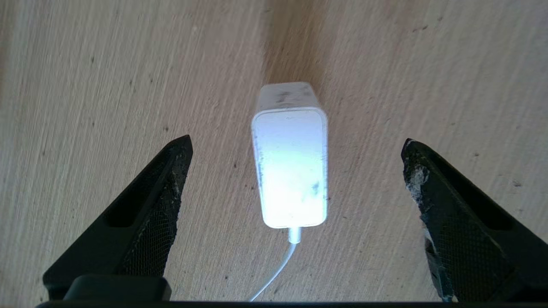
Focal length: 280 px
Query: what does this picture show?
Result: A white, rounded rectangular block with a thin white cord lies on a wood-grain surface between two black gripper fingers.
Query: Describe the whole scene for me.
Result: The camera looks down at a light brown wood-grain surface with small dark specks. A white block with some smudges sits near the middle, with a thin white cord running from its near end toward the bottom of the frame. Black gripper fingers come in from the lower left and lower right.
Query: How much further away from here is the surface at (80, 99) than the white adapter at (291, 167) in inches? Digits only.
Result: 2.6
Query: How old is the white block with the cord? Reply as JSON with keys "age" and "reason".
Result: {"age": null, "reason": "can't tell age from a photo"}
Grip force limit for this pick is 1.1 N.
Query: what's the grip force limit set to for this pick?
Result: 1.1 N
